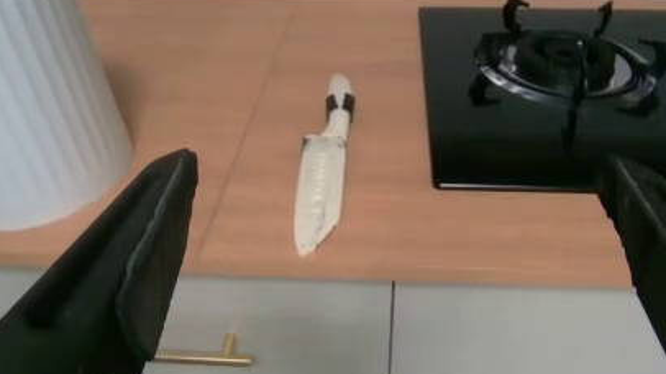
The spot at pixel x=10, y=48 has a depth from the camera of 40 centimetres.
The camera sees the spot at pixel x=578, y=279 at a depth of 42 centimetres.
The z-distance from the camera to the spot at pixel x=519, y=251 is 44 centimetres.
The direct distance between the spot at pixel x=10, y=48 and the spot at pixel x=251, y=10 works out to 43 centimetres.
